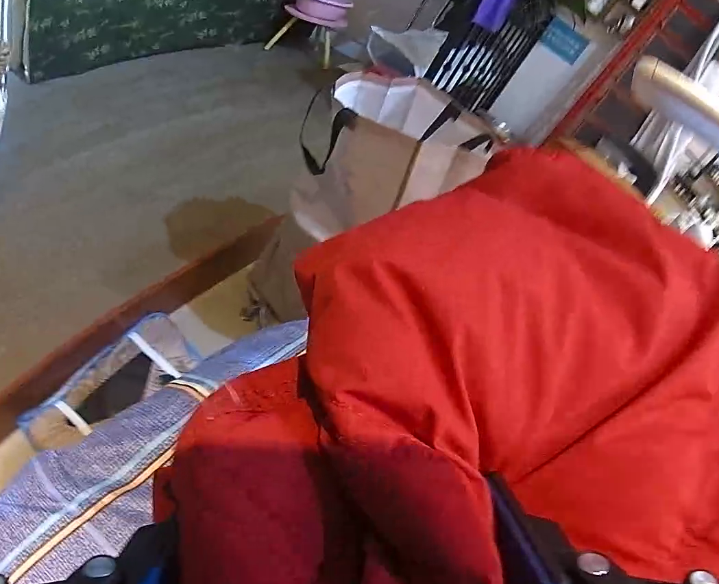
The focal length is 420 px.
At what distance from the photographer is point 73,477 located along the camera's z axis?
24.8cm

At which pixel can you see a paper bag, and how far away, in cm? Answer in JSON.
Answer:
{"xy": [401, 162], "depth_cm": 59.3}

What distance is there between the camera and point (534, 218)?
133mm

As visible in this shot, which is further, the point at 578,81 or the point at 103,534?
the point at 578,81

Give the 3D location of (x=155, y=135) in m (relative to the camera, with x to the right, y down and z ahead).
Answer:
(-0.719, -0.598, 1.327)

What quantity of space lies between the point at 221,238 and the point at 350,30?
2.005m

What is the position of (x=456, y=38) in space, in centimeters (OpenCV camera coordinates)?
(33.7, -90.9, 125.8)

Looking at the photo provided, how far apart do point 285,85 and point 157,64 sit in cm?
65.3

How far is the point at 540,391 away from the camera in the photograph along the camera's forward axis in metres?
0.107

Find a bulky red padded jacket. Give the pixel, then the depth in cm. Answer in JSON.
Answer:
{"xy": [552, 347], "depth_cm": 11.1}

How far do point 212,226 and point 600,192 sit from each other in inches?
45.60

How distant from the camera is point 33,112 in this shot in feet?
3.888

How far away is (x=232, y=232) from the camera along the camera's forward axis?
1.177 meters

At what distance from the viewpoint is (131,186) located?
3.731ft

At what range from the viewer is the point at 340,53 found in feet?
7.721

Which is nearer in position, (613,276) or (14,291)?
(613,276)

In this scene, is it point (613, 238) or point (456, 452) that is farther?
point (613, 238)

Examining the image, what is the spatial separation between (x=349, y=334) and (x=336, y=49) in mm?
2770

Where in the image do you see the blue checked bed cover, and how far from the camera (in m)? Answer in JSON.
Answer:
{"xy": [72, 497], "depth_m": 0.237}

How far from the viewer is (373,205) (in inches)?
26.15
